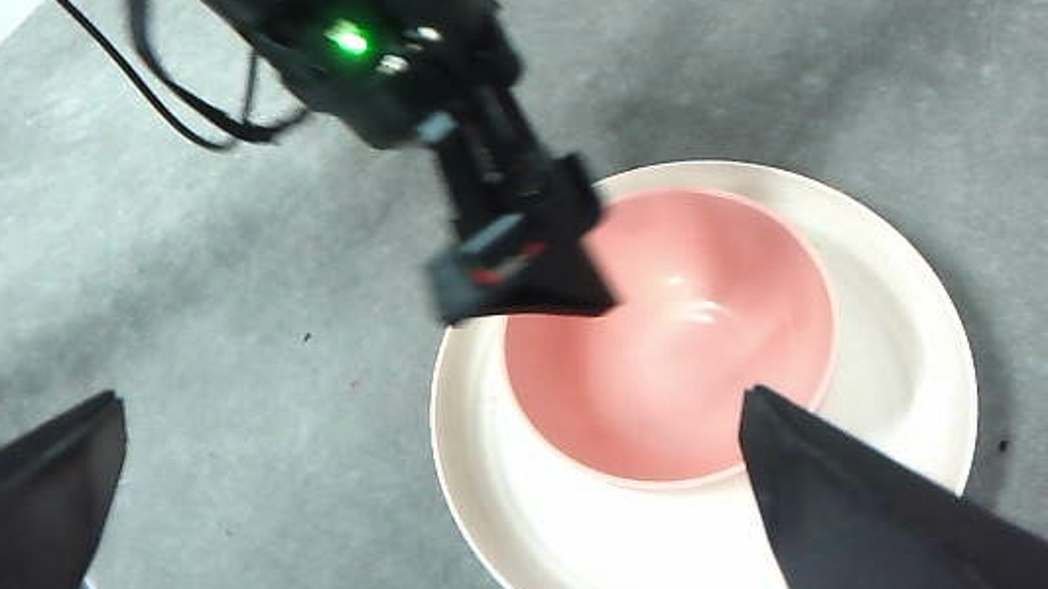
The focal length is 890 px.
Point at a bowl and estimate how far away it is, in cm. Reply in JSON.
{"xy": [725, 310], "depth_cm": 36.4}
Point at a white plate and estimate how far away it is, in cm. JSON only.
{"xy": [651, 576], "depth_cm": 32.4}
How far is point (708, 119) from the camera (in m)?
0.433
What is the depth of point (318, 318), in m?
0.462
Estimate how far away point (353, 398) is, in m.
0.425
